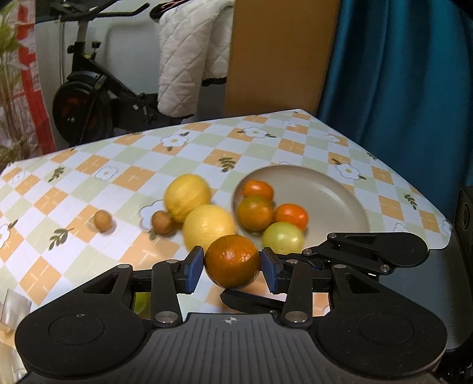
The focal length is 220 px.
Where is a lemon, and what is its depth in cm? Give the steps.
Pixel: (189, 191)
Endpoints: (167, 209), (205, 181)
Size in the image = sqrt((205 - 167)^2 + (209 - 181)^2) = 47 px
Real size: about 5.8 cm
Depth = focal length * real size / size in the image = 220 * 5.8 / 47 = 27.1 cm
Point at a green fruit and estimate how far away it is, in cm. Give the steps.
Pixel: (281, 236)
Endpoints: (262, 238), (304, 238)
Size in the image = 304 - 262 = 42 px
Real size: about 4.5 cm
Depth = focal length * real size / size in the image = 220 * 4.5 / 42 = 23.6 cm
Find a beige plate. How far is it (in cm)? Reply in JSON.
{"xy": [334, 209], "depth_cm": 30.7}
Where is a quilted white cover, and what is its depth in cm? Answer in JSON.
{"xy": [196, 32], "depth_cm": 60.0}
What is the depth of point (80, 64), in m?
0.786
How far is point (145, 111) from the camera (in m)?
0.935
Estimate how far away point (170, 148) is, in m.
0.410
